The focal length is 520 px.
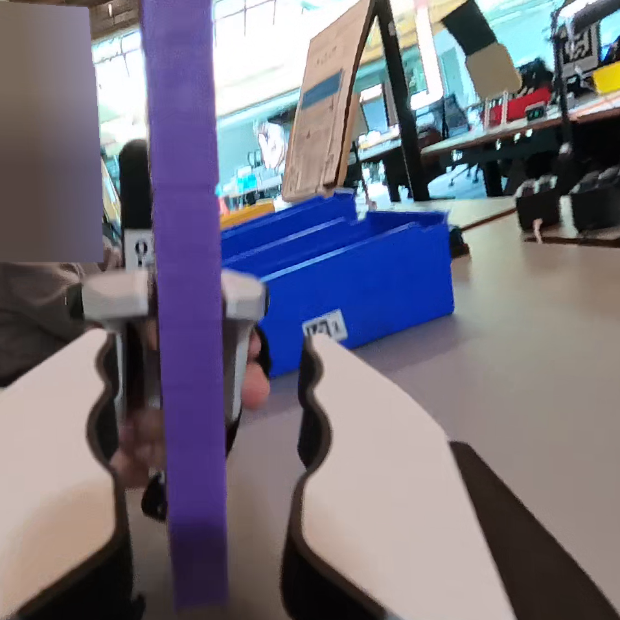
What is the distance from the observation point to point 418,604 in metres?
0.066

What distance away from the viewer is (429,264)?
1.780ft

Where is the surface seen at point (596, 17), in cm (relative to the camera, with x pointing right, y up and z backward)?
(93.9, 97.8, -215.2)

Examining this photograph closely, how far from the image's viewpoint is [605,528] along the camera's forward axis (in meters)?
0.254

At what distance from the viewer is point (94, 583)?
6.2 cm

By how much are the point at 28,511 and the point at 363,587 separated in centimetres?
4.9

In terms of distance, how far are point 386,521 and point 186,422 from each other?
10.1 cm

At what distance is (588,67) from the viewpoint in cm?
341.2

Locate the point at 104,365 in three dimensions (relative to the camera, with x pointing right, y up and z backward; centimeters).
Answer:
(-4.7, -1.3, -11.0)

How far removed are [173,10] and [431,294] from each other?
17.51 inches

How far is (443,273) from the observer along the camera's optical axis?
550mm

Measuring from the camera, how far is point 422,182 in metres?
1.791

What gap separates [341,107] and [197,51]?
1241mm

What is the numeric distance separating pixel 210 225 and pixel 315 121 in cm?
135.8

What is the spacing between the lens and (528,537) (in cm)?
8.0

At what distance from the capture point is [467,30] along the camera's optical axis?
2.796 meters

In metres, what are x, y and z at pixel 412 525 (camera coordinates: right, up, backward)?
(0.014, -0.033, -0.078)
